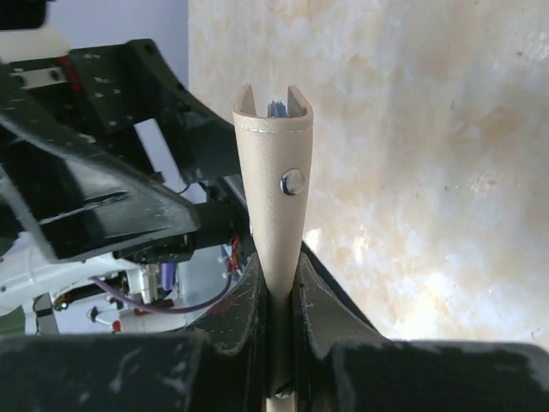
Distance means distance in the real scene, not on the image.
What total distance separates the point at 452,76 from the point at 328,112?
4.65 inches

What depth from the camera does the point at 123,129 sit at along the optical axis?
0.242 meters

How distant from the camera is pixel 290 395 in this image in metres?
0.107

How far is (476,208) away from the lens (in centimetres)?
19.4

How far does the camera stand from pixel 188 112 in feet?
0.790

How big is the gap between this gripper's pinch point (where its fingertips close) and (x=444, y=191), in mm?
117

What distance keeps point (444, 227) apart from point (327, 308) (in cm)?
15.4

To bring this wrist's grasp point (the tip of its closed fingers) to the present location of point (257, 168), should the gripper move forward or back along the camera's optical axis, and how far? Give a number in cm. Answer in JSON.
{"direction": "back", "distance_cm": 6.2}

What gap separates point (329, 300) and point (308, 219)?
26.4 cm

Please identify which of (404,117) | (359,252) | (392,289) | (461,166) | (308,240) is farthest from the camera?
(308,240)

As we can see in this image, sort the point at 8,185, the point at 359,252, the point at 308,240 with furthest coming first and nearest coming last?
the point at 308,240, the point at 359,252, the point at 8,185

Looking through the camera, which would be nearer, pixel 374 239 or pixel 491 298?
pixel 491 298

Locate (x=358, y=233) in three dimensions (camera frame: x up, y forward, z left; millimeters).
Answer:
(-22, 292, -67)

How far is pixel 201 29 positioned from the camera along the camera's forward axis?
54.6cm

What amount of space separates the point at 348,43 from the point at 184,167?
0.147 meters

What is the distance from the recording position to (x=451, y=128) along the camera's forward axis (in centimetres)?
20.0

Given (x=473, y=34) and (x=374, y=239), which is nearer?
(x=473, y=34)

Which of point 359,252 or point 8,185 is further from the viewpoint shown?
point 359,252

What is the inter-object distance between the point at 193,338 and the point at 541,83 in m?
0.186

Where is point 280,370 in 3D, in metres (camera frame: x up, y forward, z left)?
(-0.047, 0.106, -0.002)

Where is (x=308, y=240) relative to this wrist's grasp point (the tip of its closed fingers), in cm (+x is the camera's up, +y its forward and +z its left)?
(-1.3, 21.4, -3.0)

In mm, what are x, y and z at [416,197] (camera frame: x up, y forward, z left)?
(5, 231, -90)

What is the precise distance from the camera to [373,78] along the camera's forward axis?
0.816ft

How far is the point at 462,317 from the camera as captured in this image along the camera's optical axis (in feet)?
0.697

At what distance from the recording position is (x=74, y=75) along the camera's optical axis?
0.715ft

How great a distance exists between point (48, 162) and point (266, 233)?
14.1 cm

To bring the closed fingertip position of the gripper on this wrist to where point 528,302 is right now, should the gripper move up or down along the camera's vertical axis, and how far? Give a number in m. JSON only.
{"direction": "down", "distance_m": 0.026}
